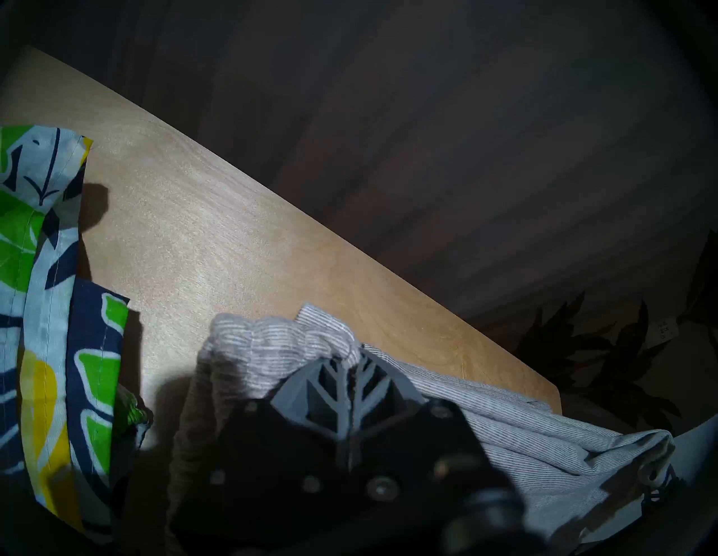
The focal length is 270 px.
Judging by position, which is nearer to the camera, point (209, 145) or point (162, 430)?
point (162, 430)

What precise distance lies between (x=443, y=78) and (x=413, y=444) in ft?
2.325

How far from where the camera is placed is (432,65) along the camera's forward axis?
535mm

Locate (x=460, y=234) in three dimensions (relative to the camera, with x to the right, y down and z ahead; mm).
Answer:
(349, -135, 870)

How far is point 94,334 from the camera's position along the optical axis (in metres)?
0.094

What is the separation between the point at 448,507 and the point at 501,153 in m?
0.781

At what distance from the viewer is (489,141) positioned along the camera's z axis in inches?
24.84

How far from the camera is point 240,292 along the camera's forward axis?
0.186 m

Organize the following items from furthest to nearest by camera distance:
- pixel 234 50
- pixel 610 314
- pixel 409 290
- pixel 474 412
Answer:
pixel 610 314 → pixel 234 50 → pixel 409 290 → pixel 474 412

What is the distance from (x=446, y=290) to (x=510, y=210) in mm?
430

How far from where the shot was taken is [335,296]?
23.5 centimetres

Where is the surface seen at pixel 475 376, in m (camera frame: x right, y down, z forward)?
(0.148, 0.121, 0.317)

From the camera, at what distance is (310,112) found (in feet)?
2.213

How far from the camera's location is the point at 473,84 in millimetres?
544

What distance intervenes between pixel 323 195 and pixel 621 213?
0.919 metres

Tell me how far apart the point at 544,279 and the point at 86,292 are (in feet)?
3.875

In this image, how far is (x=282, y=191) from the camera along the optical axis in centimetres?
88.7

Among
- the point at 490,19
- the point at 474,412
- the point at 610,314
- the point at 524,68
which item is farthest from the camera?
the point at 610,314

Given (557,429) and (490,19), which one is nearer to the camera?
(557,429)

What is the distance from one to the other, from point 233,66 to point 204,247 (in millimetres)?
680

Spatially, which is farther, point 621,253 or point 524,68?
point 621,253

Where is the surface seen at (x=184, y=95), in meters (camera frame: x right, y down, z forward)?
(-0.470, -0.506, 0.665)

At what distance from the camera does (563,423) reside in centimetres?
17.9
